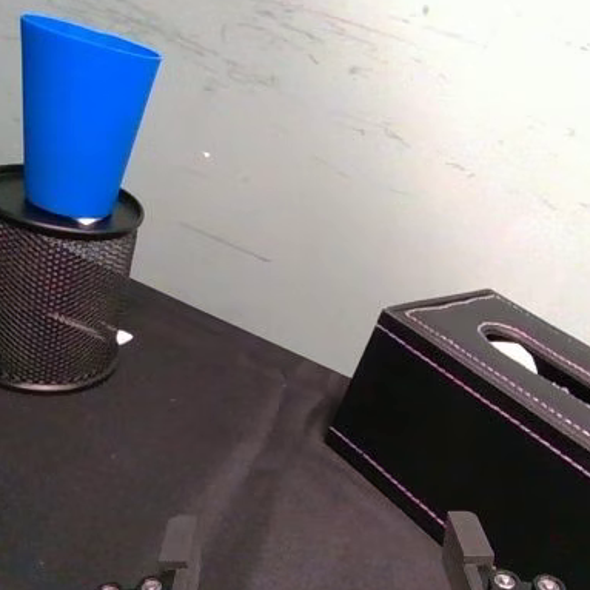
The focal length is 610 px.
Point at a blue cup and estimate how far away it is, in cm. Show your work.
Location: (88, 79)
Edge pixels: (23, 105), (133, 140)
Size in pixels = √((133 - 23)² + (140 - 105)²) = 115 px
Real size ≈ 5.0 cm
Distance = focal length · real size / size in pixels = 610 · 5.0 / 115 = 26.5 cm
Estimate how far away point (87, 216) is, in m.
0.298
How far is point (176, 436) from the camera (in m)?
0.327
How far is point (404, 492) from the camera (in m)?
0.331
